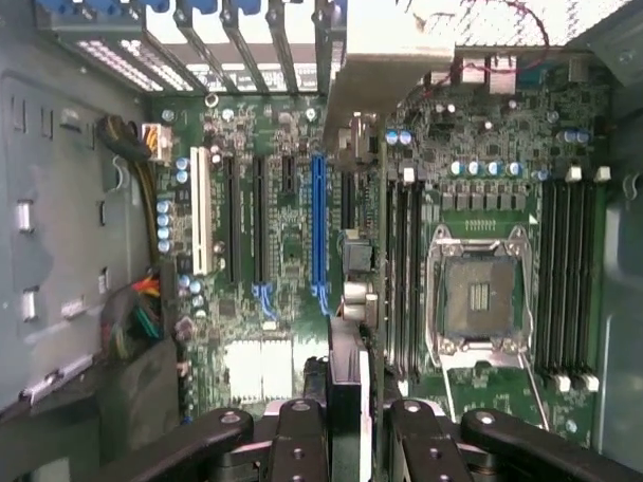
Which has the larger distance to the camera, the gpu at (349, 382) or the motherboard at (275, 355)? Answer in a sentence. Out of the gpu at (349, 382) and the motherboard at (275, 355), the one further from the camera is the motherboard.
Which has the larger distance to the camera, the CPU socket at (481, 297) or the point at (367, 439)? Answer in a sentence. Out of the CPU socket at (481, 297) and the point at (367, 439), the one further from the camera is the CPU socket at (481, 297).
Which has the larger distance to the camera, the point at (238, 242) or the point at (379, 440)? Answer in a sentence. Out of the point at (238, 242) and the point at (379, 440), the one further from the camera is the point at (238, 242).
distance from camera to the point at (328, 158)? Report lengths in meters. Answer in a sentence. Judging by eye, the point at (328, 158) is 0.295 m from the camera.
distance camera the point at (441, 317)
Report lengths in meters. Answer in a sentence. Along the camera's viewing axis, the point at (441, 317) is 0.301 m out.
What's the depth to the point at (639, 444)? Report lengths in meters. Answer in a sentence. The depth at the point at (639, 444) is 0.264 m.
